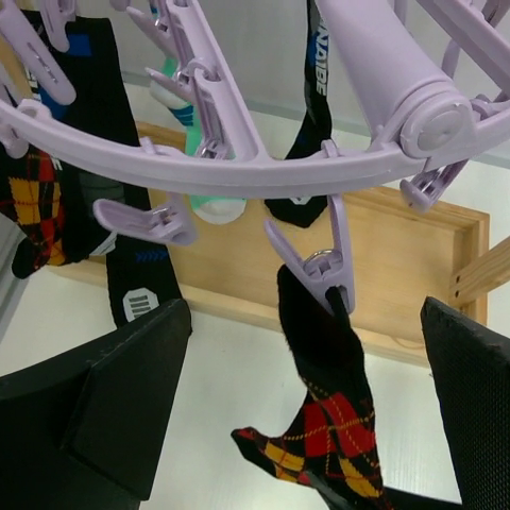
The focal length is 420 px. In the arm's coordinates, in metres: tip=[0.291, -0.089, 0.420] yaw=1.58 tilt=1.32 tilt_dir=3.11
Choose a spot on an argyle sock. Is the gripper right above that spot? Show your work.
Argyle sock: pixel (327, 361)
Spot straight below the gripper: (250, 411)
Gap right in the image: about 0.027 m
Gap up in the image: about -0.001 m
Image right, in the arm's axes = (cos(yaw), sin(yaw)) = (cos(1.58), sin(1.58)) = (-0.009, 1.000)
Image up, in the arm's axes = (-sin(yaw), cos(yaw)) = (-1.000, -0.009)
Move = gap right * image right + gap up * image up = 0.027 * (-0.009, 1.000) + (-0.001) * (-1.000, -0.009) = (0.001, 0.027) m
Goal = tip + move = (0.291, -0.089) + (0.001, 0.027) = (0.292, -0.062) m
Length of the move = sqrt(0.001^2 + 0.027^2) = 0.027 m
Lined up (within 0.02 m)? 0.027 >= 0.02, so no
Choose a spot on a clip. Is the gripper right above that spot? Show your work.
Clip: pixel (320, 270)
Spot straight below the gripper: (250, 411)
Gap right in the image: about 0.014 m
Gap up in the image: about 0.031 m
Image right, in the arm's axes = (cos(yaw), sin(yaw)) = (cos(1.58), sin(1.58)) = (-0.009, 1.000)
Image up, in the arm's axes = (-sin(yaw), cos(yaw)) = (-1.000, -0.009)
Move = gap right * image right + gap up * image up = 0.014 * (-0.009, 1.000) + 0.031 * (-1.000, -0.009) = (-0.031, 0.014) m
Goal = tip + move = (0.291, -0.089) + (-0.031, 0.014) = (0.260, -0.075) m
Length of the move = sqrt((-0.031)^2 + 0.014^2) = 0.034 m
Lined up (within 0.02 m)? 0.034 >= 0.02, so no
